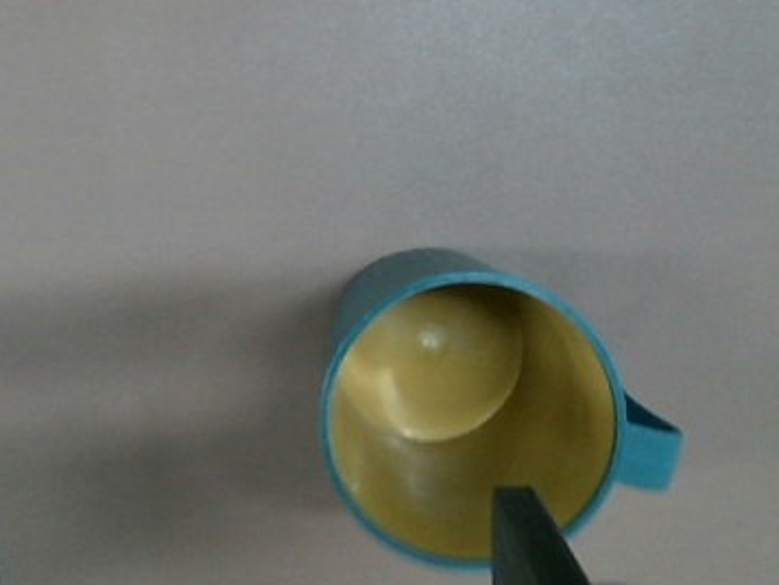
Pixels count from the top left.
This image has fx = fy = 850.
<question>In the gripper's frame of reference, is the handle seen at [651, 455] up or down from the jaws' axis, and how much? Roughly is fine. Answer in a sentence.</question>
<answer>For the arm to point straight at the handle seen at [651, 455], its up/down shift in gripper coordinates is 22 millimeters down.</answer>
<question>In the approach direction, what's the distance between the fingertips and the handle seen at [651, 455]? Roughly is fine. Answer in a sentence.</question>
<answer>In the pointing direction, the distance still to close between the jaws and the handle seen at [651, 455] is 72 millimeters.</answer>
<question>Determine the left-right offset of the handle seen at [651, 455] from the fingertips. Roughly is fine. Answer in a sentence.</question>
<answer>Relative to the jaws, the side-to-side position of the handle seen at [651, 455] is 111 millimeters to the right.</answer>
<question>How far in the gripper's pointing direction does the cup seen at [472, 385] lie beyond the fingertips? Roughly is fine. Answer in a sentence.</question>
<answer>The cup seen at [472, 385] lies ahead of the gripper tips, along the gripper axis, by 138 millimeters.</answer>
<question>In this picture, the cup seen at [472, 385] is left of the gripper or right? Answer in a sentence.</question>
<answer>From the hand's current position, the cup seen at [472, 385] is to the right.</answer>
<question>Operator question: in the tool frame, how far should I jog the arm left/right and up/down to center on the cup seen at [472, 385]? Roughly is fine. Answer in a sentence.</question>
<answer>Aligning the claw with the cup seen at [472, 385] in the gripper's frame takes 74 millimeters to the right and 24 millimeters down.</answer>
